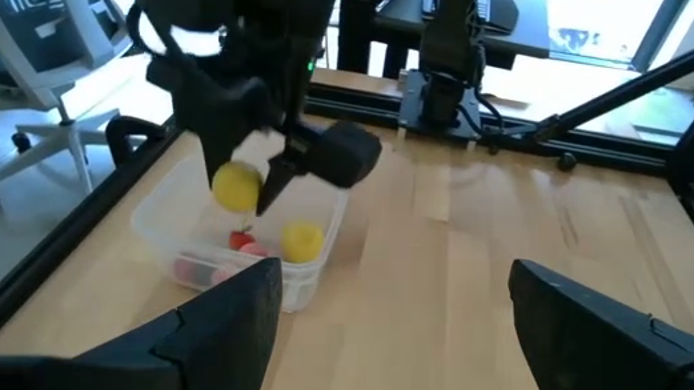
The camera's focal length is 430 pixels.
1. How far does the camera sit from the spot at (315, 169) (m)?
0.322 m
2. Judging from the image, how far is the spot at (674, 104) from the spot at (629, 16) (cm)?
71.4 cm
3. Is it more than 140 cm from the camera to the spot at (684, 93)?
yes
